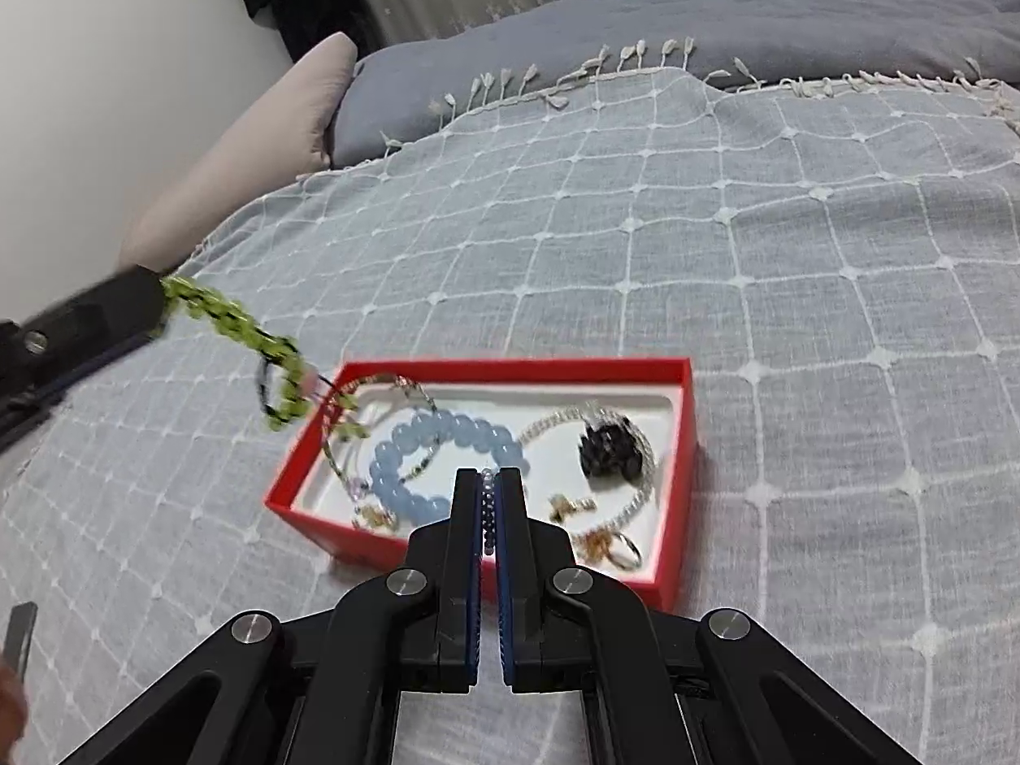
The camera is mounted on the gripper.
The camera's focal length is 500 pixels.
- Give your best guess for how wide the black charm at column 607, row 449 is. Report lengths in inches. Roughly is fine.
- 1 inch or so.
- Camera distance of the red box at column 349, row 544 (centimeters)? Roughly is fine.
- Estimated at 20 centimeters.
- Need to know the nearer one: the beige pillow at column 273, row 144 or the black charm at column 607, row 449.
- Should be the black charm.
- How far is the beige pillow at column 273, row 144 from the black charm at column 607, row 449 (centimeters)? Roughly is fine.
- It comes to 83 centimeters.
